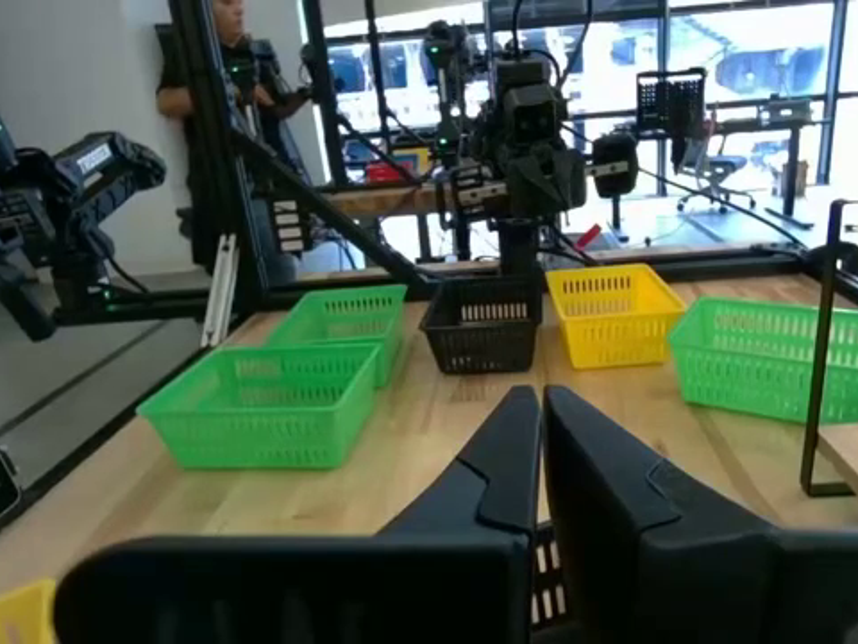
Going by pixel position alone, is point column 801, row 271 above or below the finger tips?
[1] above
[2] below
[1]
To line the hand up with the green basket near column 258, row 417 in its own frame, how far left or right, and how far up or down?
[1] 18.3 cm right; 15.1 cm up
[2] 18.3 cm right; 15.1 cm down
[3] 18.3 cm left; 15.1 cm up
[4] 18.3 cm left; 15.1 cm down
[4]
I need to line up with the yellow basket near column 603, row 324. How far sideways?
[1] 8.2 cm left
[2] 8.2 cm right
[2]
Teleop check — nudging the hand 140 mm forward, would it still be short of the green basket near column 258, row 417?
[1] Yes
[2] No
[1]
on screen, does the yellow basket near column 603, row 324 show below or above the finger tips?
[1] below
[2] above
[2]
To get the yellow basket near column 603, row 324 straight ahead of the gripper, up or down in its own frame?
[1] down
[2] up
[1]
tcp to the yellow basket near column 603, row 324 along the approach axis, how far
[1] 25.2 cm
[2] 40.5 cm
[2]
